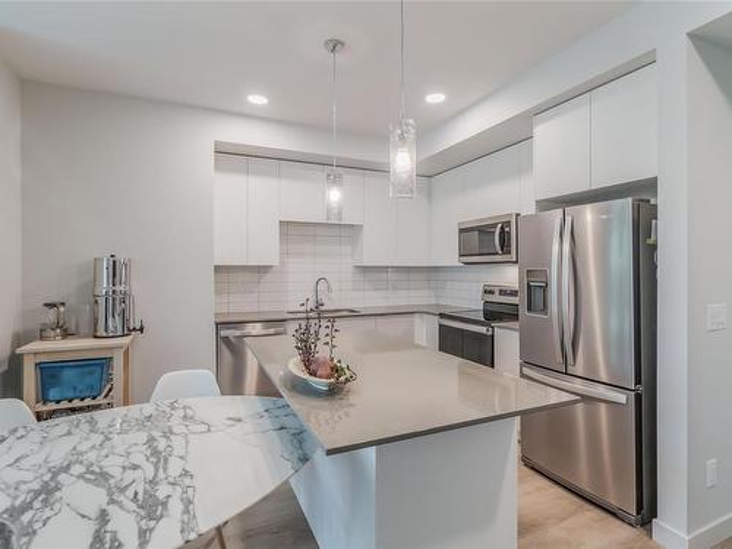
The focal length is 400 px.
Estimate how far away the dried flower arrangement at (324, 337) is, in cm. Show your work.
Opposite edges: (306, 299), (338, 386)
Physical span ≈ 35.9 cm
Span in the image = √((338 − 306)² + (386 − 299)²) = 93 px
Distance = focal length × physical span ÷ span in the image = 400 × 35.9 ÷ 93 = 154.4 cm
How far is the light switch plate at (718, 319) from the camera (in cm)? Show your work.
Opposite edges: (717, 303), (717, 330)
Physical span ≈ 13.0 cm
Span in the image = 330 − 303 = 27 px
Distance = focal length × physical span ÷ span in the image = 400 × 13.0 ÷ 27 = 192.6 cm
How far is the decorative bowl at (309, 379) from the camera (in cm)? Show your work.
Opposite edges: (288, 362), (332, 389)
Physical span ≈ 19.1 cm
Span in the image = √((332 − 288)² + (389 − 362)²) = 52 px
Distance = focal length × physical span ÷ span in the image = 400 × 19.1 ÷ 52 = 146.9 cm
